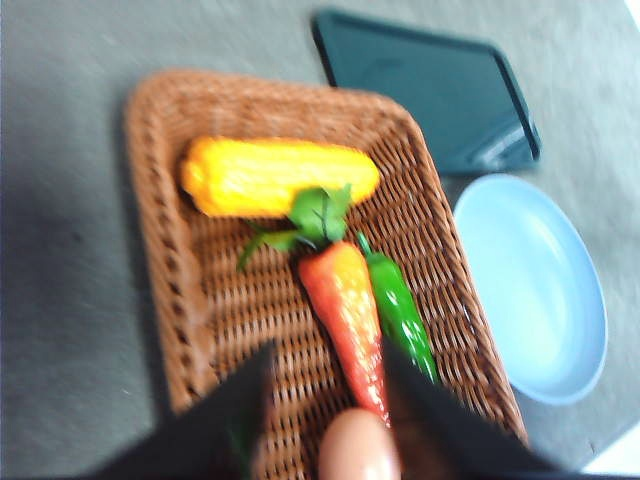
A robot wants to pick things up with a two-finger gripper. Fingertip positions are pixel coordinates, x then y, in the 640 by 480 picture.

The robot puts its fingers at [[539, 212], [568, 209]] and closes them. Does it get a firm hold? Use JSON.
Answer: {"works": false, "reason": "finger_hits_object"}

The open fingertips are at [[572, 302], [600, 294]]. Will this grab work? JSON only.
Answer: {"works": true}

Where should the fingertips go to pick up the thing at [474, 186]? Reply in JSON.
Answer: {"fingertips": [[569, 350], [592, 397]]}

